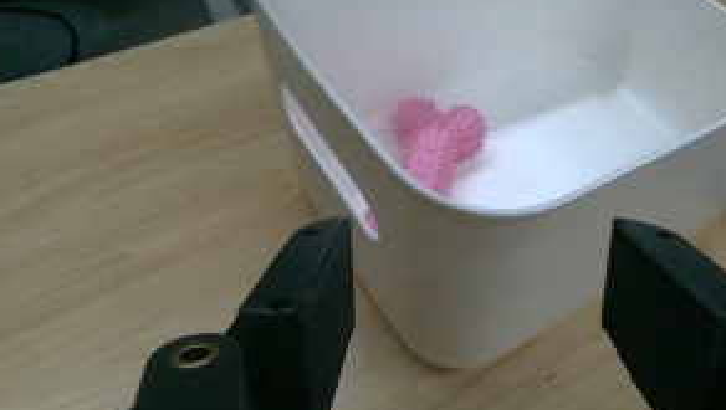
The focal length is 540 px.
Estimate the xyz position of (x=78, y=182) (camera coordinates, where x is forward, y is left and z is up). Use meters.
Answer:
(0.344, 0.168, 0.013)

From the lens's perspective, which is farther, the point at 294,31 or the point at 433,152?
the point at 433,152

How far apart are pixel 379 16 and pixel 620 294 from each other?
0.797ft

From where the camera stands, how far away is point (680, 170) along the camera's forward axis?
174 mm

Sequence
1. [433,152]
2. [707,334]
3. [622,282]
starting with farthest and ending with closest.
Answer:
[433,152] → [622,282] → [707,334]

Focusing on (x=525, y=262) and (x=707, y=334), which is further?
(x=525, y=262)

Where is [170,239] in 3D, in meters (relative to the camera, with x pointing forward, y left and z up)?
(0.316, 0.107, -0.020)

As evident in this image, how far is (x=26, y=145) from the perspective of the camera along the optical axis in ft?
1.194

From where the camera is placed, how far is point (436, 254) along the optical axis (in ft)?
0.552

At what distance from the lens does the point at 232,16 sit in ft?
4.735

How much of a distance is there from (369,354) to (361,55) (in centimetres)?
16.3

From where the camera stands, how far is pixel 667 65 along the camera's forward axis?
33.8 centimetres

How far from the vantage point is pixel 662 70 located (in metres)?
0.343

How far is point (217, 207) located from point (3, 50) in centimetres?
139.1

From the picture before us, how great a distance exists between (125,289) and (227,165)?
0.311 feet

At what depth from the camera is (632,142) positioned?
0.344 meters

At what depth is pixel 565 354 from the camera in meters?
0.266

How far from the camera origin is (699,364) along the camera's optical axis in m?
0.068

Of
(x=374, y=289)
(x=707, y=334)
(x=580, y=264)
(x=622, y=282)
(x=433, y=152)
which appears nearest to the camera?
(x=707, y=334)

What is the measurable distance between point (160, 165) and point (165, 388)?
30.8 centimetres

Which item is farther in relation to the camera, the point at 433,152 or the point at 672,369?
the point at 433,152

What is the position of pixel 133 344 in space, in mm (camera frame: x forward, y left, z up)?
(279, 113, -69)

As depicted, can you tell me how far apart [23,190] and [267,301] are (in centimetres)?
32.6
